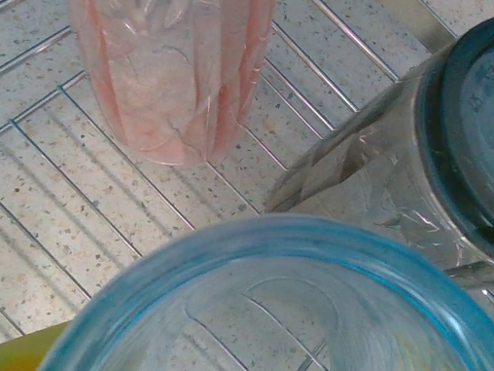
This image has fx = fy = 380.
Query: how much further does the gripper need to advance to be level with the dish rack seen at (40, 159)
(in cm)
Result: 13.1 centimeters.
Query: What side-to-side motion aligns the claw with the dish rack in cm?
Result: Left: 13.0 centimeters.
